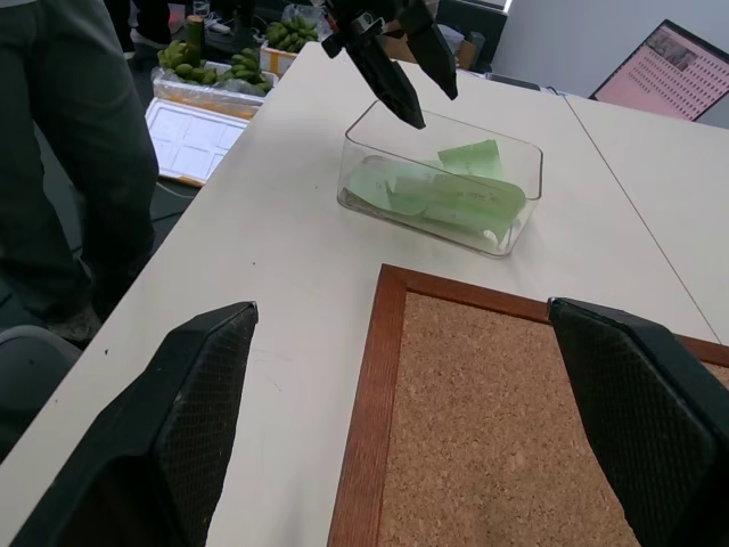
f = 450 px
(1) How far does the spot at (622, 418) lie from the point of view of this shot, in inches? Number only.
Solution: 2.9
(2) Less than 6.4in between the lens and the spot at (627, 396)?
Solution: yep
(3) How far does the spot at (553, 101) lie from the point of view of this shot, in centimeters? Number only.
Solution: 64.2
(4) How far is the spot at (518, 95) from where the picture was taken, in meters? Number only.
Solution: 0.636
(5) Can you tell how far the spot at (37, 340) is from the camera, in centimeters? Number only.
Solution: 31.7
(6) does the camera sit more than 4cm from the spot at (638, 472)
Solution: yep
